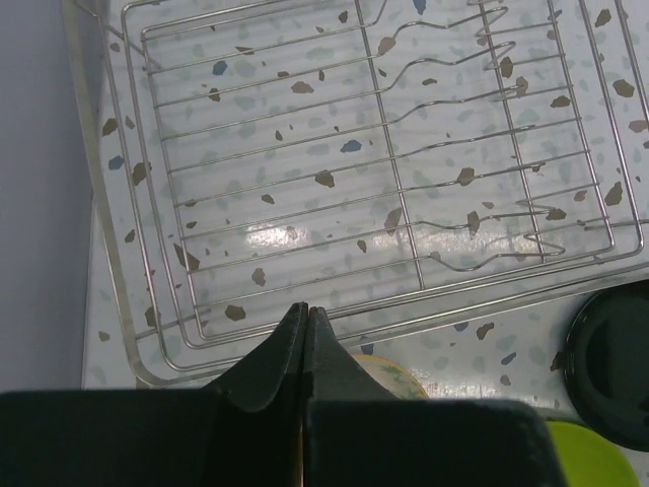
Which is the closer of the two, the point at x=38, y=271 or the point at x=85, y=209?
The point at x=38, y=271.
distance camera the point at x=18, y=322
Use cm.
32.5 cm.
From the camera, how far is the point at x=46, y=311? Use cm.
35.3 cm.
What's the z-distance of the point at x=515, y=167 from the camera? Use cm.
36.8 cm.
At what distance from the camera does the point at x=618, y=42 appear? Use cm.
37.3 cm.
